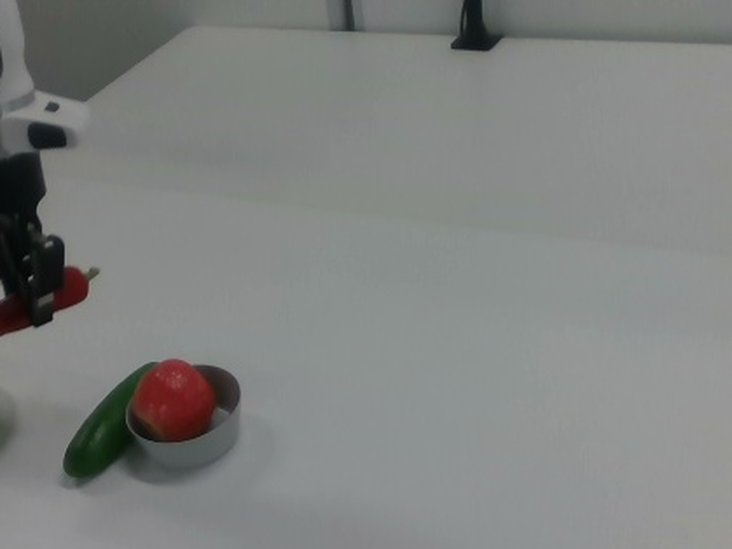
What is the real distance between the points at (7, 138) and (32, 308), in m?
0.178
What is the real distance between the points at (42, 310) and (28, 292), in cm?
2.4
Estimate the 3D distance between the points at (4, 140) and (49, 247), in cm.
10.5
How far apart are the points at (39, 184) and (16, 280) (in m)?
0.123
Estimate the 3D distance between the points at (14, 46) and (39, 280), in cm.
21.3
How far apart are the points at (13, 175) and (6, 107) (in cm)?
6.5
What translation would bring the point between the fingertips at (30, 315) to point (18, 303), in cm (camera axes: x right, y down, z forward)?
-1.5, -1.2, 0.9
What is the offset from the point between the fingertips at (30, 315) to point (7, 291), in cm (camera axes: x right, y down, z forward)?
-2.1, -2.4, -0.3
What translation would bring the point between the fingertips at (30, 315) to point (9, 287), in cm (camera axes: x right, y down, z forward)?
-2.0, -2.8, -0.3
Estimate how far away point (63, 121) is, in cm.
92.7
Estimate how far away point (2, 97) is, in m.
0.913
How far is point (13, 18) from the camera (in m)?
0.906
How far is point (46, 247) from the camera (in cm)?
96.0
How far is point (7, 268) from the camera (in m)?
1.041
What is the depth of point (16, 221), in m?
0.968
